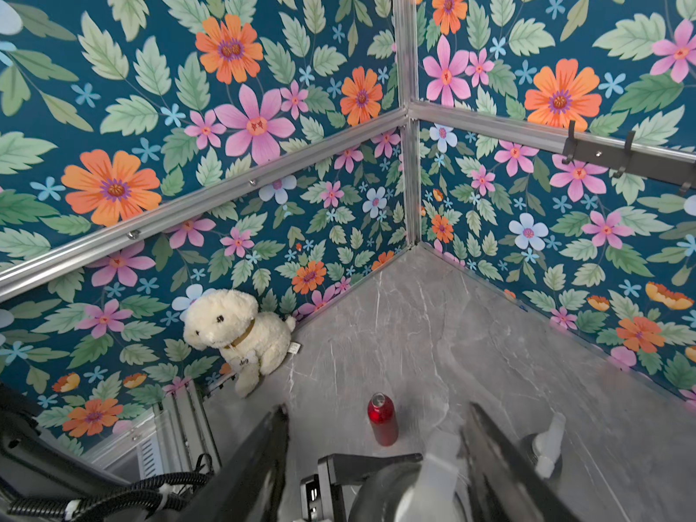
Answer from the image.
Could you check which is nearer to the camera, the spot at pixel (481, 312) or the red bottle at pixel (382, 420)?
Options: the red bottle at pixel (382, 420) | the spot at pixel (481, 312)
the red bottle at pixel (382, 420)
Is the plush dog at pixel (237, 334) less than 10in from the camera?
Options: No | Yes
No
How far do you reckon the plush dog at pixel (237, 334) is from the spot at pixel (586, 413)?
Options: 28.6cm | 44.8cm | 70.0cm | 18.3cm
70.0cm
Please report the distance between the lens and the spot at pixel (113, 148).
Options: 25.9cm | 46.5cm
46.5cm
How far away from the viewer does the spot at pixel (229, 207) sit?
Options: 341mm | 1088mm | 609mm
609mm
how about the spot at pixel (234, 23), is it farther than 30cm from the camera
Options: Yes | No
Yes
